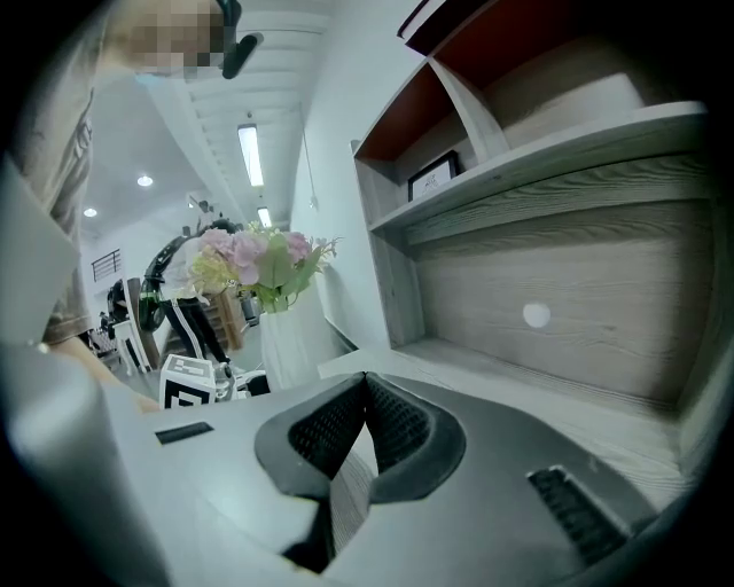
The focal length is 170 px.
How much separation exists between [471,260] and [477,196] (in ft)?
0.438

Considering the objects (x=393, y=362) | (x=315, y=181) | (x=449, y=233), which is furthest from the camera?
(x=315, y=181)

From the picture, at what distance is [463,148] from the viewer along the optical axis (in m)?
0.260

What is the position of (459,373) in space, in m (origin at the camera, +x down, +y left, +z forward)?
(0.168, -0.191, 0.314)

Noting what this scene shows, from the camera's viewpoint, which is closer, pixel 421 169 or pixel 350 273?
pixel 421 169

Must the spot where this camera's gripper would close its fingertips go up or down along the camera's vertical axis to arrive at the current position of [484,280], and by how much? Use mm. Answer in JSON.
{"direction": "up", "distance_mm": 77}

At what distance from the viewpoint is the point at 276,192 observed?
2.672 m

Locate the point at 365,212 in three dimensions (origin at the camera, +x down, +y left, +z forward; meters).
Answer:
(-0.198, 0.004, 0.411)

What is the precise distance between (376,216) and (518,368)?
471mm

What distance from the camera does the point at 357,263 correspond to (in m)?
0.900

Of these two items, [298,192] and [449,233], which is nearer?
[449,233]

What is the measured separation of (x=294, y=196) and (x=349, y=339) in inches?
86.32

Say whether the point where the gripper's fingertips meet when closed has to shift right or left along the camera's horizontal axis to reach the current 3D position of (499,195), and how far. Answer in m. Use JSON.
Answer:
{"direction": "right", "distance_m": 0.230}

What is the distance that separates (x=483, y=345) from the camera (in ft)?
1.131

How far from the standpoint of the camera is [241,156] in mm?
1597

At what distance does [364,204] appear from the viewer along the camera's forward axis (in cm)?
40.8

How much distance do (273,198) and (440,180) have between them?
3.547m

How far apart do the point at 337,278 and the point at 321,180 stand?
0.724 m

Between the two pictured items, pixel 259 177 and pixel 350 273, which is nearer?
pixel 350 273

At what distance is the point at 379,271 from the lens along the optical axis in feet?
1.429

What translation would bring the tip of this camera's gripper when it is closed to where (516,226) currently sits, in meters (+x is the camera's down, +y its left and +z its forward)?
(-0.165, -0.263, 0.125)

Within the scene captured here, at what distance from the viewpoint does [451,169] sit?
286 mm

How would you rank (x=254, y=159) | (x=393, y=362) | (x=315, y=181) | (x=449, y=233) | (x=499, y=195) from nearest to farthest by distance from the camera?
(x=499, y=195)
(x=449, y=233)
(x=393, y=362)
(x=315, y=181)
(x=254, y=159)

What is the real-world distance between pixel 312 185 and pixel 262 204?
2397 mm

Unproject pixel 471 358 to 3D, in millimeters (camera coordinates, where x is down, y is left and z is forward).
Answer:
(151, -239, 345)

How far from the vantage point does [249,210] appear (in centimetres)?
297.1

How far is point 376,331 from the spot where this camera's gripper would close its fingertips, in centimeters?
80.7
